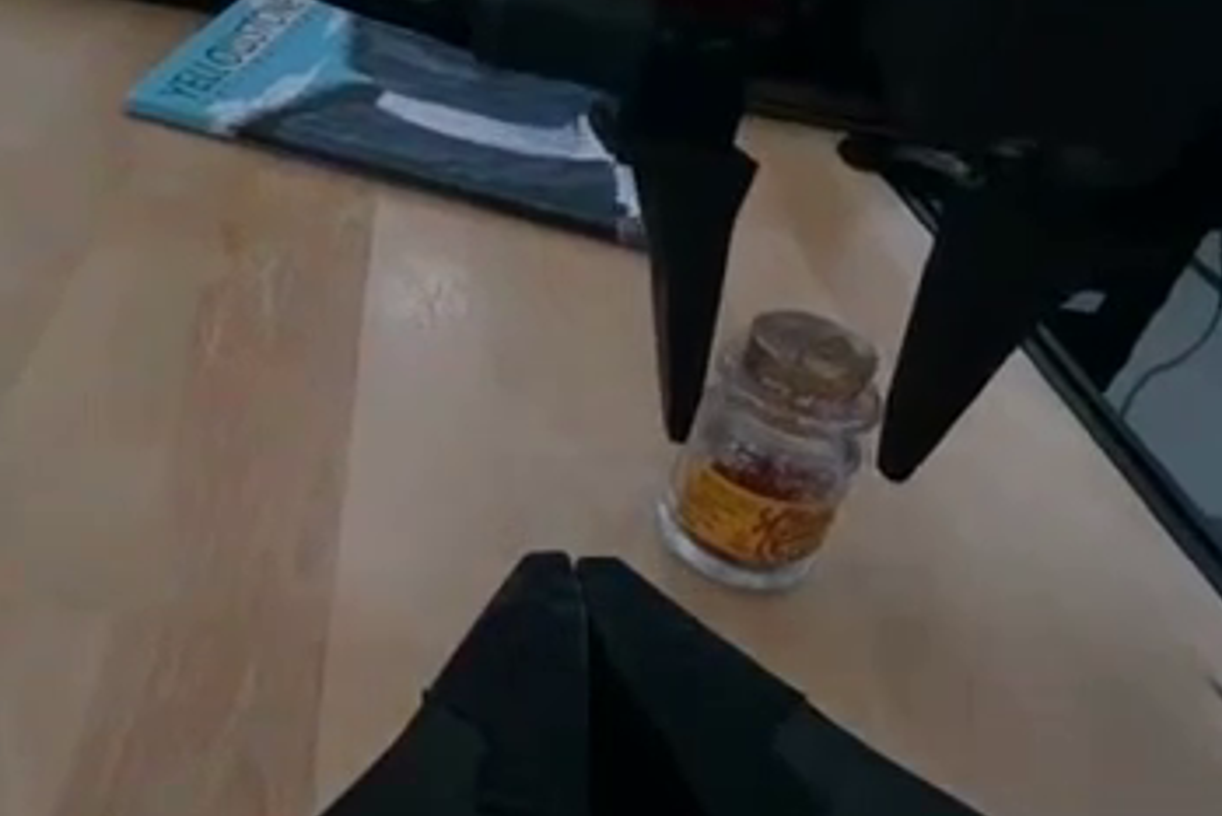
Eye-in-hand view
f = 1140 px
Does the width of the tan-lidded jar at x=789, y=411 exceed 4 inches? Answer: No.
Quick question, how long is the tan-lidded jar at x=789, y=411, in inches? Answer: 2.5
